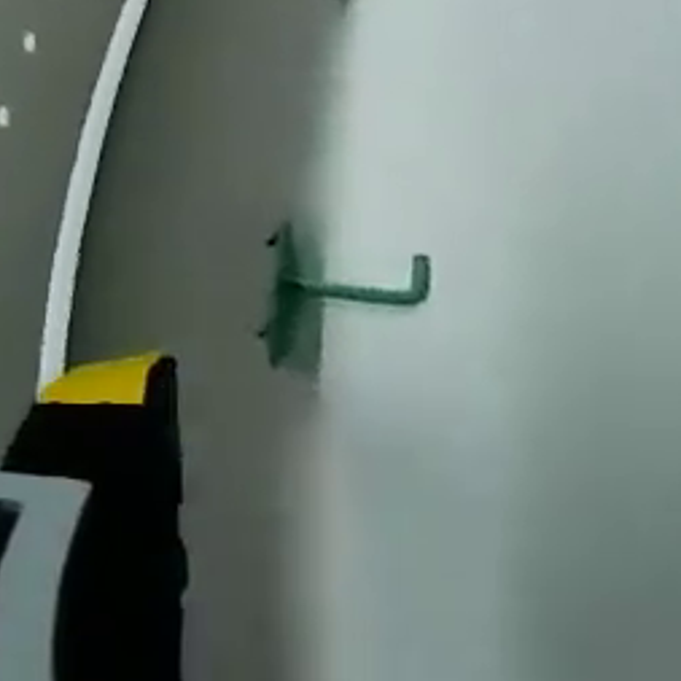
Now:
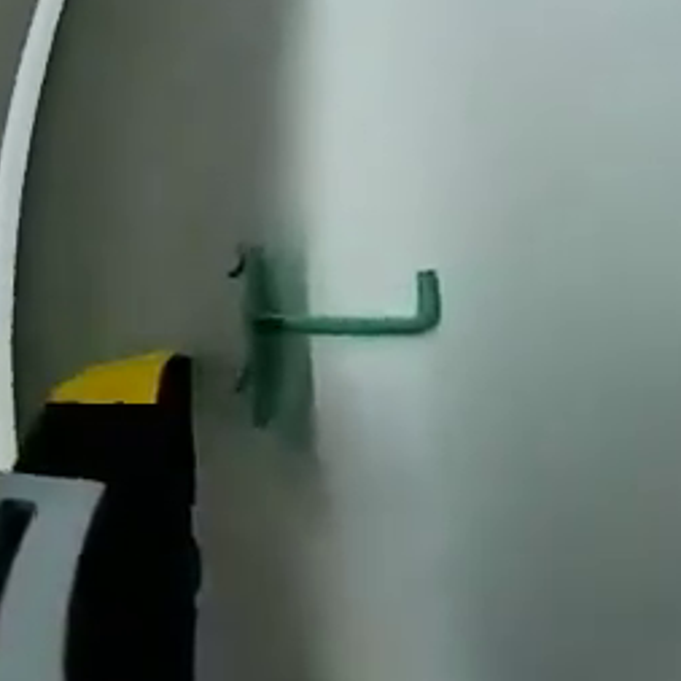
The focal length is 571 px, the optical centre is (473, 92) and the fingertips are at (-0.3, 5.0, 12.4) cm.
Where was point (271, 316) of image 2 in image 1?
[295, 280]
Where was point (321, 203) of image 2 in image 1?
[344, 194]
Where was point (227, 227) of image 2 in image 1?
[265, 208]
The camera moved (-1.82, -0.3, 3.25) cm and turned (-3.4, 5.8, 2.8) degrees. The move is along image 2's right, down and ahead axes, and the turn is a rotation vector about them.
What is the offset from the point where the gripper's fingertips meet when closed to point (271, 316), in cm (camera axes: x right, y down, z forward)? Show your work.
Match in image 1: (295, 280)
Lens distortion: significant, but it mostly cancels in the depth
Without the rotation = (295, 280) rotated by (3.4, -5.8, -2.8) degrees = (242, 259)
Disparity in y = 259 − 316 = -57 px
Pixels from centre = 259 − 92 = 167 px
Depth = (focal length × move down − pixels from centre × move ahead) / disparity = (571 × (-0.3) − 167 × 3.25) / (-57) = (-171.3 − 542.75) / (-57) = -714.05 / (-57) = 12.5 cm
Right of the camera ≈ -4.9 cm
Down from the camera ≈ 5.5 cm
Offset = (right, down, depth) − fingertips = (-4.9, 5.5, 12.5) − (-0.3, 5.0, 12.4) = (-4.6, 0.5, 0.1) cm
If I closed now, would that point be between the fingertips? maybe
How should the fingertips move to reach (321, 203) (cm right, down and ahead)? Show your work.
Match in image 1: (344, 194)
Lens distortion: small
Without the rotation = (344, 194) rotated by (3.4, -5.8, -2.8) degrees = (288, 169)
Disparity in y = 169 − 203 = -34 px
Pixels from centre = 169 − 92 = 77 px
Depth = (focal length × move down − pixels from centre × move ahead) / disparity = (571 × (-0.3) − 77 × 3.25) / (-34) = (-171.3 − 250.25) / (-34) = -421.55 / (-34) = 12.4 cm
Right of the camera = (x − centre x) × depth / focal length = (321 − 473) × 12.4 / 571 = -3.3 cm
Down from the camera = (y − centre y) × depth / focal length = (203 − 92) × 12.4 / 571 = 2.4 cm
Offset = (right, down, depth) − fingertips = (-3.3, 2.4, 12.4) − (-0.3, 5.0, 12.4) = (-3.0, -2.6, 0.0) cm
If I closed now, would that point be between the fingertips? no
